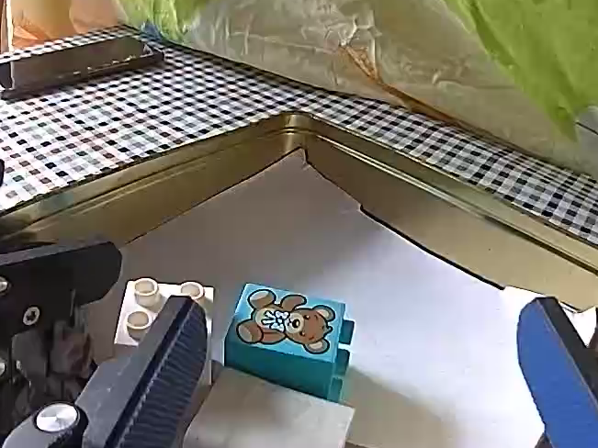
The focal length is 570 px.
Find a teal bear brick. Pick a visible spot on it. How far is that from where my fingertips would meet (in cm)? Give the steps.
Where the fingertips would meet: pixel (364, 313), depth ≈ 12.9 cm
Teal bear brick: pixel (288, 339), depth ≈ 18.1 cm
Forward = object depth − fingertip depth = 18.1 − 12.9 = 5.2 cm
Right of the fingertips ≈ -2.5 cm
Down from the fingertips ≈ 2.4 cm
Straight-line distance = √(forward² + right² + down²) = √(5.2² + (-2.5)² + 2.4²) = 6.2 cm
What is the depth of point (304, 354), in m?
0.18
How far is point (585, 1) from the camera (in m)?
0.33
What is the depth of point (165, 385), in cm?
9.2
